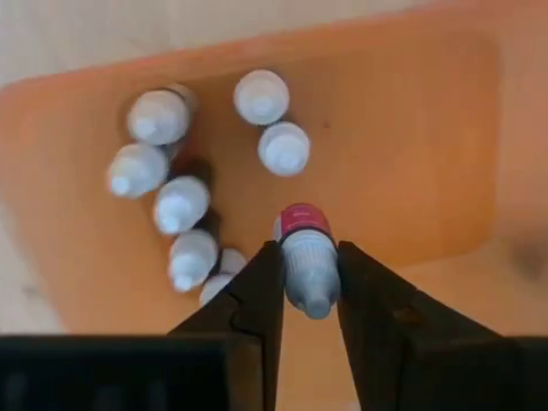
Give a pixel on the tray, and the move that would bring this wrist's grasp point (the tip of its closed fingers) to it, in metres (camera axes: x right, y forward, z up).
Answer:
[412, 148], offset (0.051, 0.055, 0.044)

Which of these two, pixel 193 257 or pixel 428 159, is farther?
pixel 428 159

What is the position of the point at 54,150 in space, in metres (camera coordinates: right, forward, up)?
(-0.093, 0.157, 0.024)

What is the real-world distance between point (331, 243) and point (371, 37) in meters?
0.09

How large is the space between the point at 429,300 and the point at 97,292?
16.5 cm

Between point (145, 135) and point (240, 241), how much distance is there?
77mm

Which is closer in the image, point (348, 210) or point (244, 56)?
point (244, 56)

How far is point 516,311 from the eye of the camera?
7.94 inches

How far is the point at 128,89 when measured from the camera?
0.15 m

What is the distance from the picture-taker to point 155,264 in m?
0.18

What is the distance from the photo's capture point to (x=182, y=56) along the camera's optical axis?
0.14m

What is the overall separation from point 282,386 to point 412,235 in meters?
0.12

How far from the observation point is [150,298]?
0.614ft

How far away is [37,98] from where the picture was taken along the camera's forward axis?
0.489 ft

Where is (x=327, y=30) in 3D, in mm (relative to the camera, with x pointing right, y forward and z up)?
(21, 144, 69)

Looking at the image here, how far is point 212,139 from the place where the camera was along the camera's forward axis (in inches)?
6.23

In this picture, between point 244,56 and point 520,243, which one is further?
point 520,243

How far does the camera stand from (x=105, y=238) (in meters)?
0.17

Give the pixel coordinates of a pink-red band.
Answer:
(305, 219)
